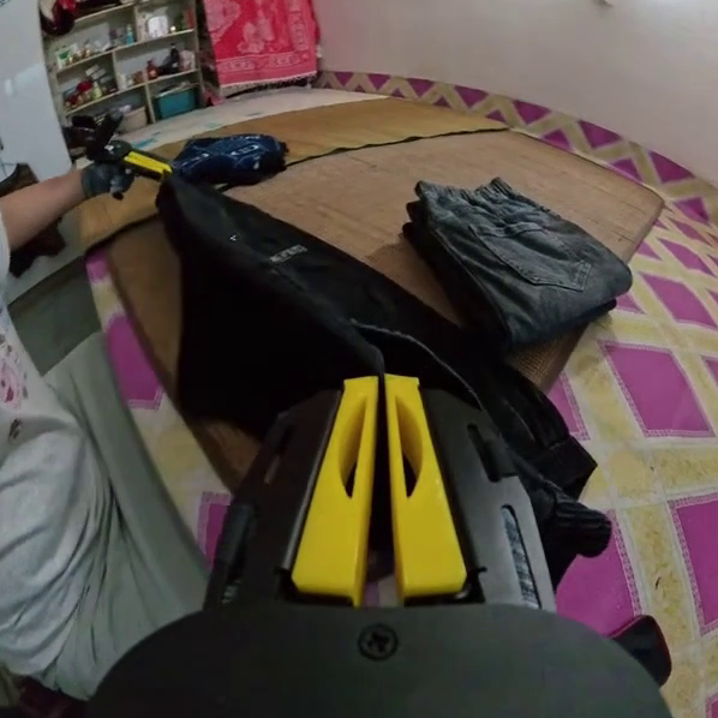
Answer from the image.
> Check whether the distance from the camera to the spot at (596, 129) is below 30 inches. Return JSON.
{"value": false}
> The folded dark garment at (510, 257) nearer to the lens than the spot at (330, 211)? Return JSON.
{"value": true}
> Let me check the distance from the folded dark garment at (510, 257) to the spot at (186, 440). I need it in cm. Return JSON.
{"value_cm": 55.6}
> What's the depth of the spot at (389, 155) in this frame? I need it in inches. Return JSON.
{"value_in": 44.2}
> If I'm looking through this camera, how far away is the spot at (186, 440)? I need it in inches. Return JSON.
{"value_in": 16.1}
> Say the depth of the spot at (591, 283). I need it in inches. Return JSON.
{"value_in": 18.8}
